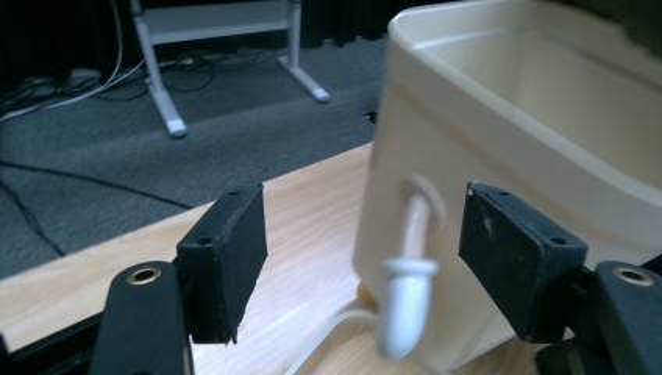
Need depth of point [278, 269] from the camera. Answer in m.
Point [278, 269] sits about 0.401 m away.
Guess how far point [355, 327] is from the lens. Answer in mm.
About 366 mm.
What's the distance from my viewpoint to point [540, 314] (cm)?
Close to 6.7 cm.
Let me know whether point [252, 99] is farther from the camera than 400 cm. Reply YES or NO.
NO.
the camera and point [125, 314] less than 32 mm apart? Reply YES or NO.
NO.
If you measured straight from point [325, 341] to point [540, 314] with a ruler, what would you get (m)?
0.319 m or so.
